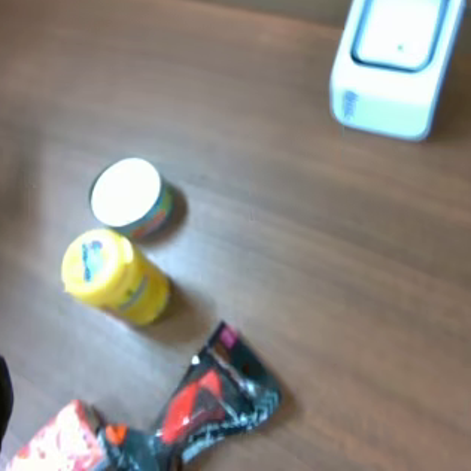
> I'm curious how wide the yellow can is.
5.1 centimetres.
> Compute the real length of the yellow can.
9.6 centimetres.
> Checking: how far is the yellow can from my camera right now?
34.8 centimetres.
> What's the range from the camera to the small white box?
41.3 centimetres.
> Please compute the straight-line distance between the yellow can at (x=111, y=276) and the small white box at (x=406, y=14).
32.5 centimetres.
